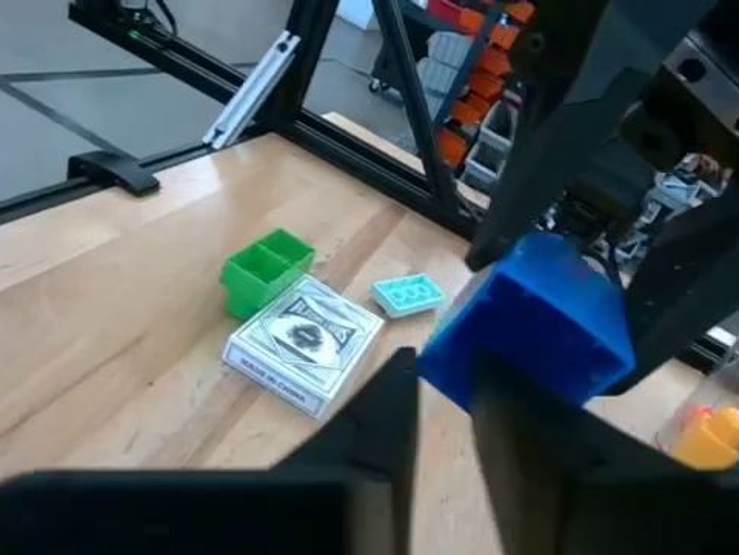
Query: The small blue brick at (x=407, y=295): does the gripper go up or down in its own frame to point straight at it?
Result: down
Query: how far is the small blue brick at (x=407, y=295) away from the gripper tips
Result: 283 mm
